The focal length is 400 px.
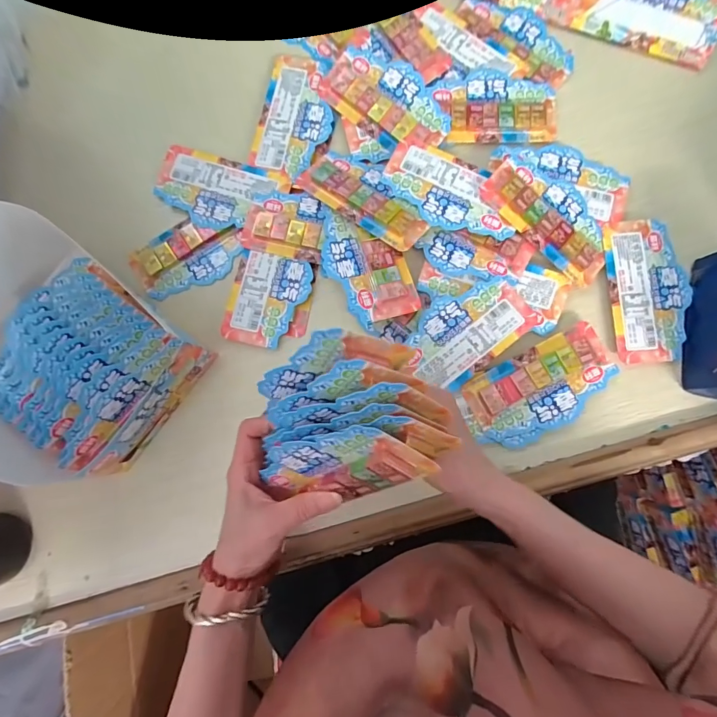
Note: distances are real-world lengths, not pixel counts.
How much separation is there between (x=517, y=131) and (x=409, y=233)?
17.4 centimetres

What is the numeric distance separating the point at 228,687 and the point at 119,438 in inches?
8.27

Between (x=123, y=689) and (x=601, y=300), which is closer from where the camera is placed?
(x=601, y=300)

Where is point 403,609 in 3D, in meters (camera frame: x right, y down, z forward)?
(0.030, 0.166, 0.267)

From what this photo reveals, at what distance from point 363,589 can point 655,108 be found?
58.2 centimetres

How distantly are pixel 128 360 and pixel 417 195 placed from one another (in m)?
0.322

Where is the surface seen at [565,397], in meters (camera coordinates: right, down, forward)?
(0.204, 0.038, 0.396)

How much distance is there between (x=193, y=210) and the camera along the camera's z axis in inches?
17.13

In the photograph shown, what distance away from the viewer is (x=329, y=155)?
0.441m

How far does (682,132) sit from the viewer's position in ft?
1.474

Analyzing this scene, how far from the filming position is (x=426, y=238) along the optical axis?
16.58 inches

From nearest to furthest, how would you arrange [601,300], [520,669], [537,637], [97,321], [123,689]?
[520,669], [537,637], [97,321], [601,300], [123,689]

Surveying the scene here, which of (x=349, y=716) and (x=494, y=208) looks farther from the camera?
(x=494, y=208)

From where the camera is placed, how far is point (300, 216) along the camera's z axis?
0.429 m

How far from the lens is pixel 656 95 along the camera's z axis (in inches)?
17.79

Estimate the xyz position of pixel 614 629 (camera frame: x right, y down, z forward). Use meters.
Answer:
(0.181, 0.192, 0.285)

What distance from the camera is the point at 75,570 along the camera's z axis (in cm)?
41.0

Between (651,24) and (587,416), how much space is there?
428 mm

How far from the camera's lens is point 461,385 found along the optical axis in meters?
0.395

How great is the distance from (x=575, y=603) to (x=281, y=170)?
47.8 centimetres

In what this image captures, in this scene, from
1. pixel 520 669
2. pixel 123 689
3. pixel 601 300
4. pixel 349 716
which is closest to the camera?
pixel 520 669

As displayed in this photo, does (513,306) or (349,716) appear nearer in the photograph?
(349,716)

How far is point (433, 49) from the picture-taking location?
1.454 ft
